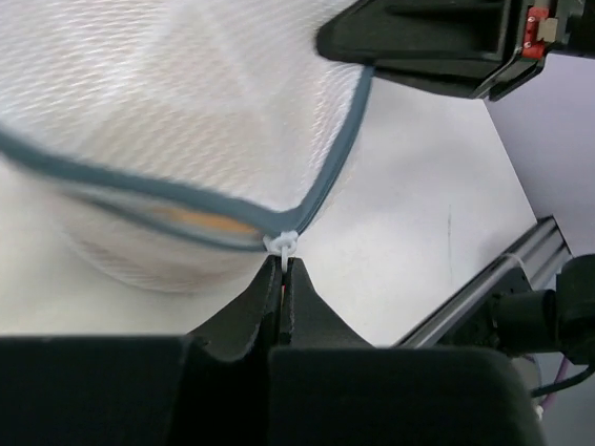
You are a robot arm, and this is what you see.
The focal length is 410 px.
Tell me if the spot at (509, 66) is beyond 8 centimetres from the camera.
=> yes
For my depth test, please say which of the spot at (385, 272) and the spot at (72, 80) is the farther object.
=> spot at (385, 272)
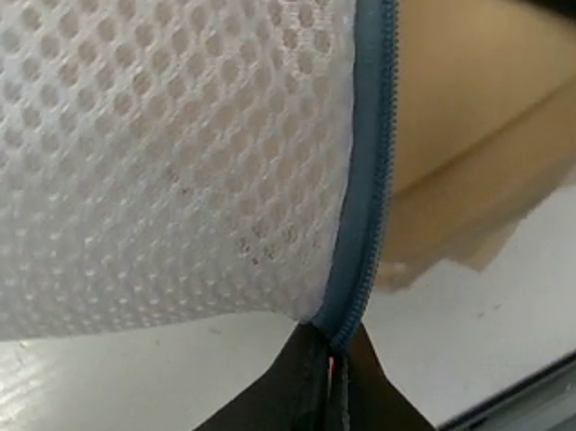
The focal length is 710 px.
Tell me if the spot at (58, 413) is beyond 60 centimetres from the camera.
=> no
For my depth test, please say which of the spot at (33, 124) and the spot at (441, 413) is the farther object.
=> spot at (441, 413)
